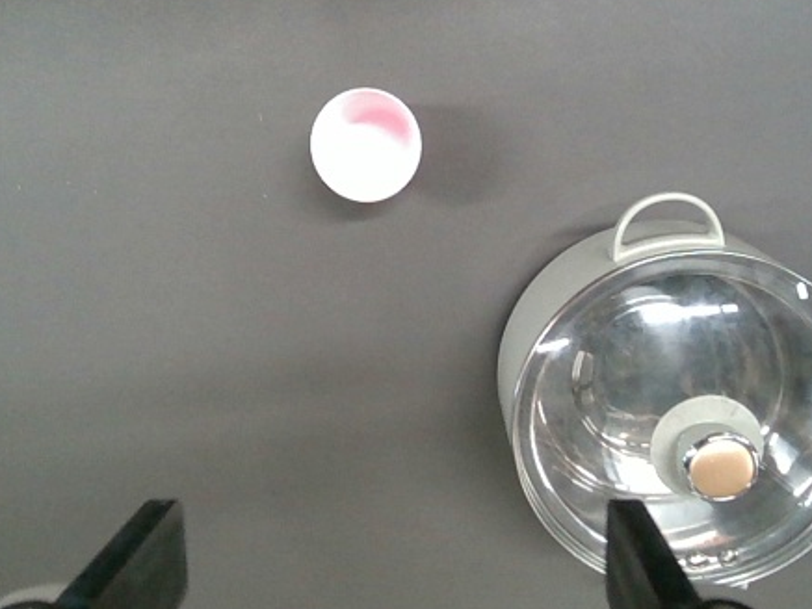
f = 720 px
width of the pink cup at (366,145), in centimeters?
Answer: 7.9
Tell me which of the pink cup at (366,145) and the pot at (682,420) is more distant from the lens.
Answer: pink cup
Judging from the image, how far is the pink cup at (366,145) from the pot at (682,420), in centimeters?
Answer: 29.0
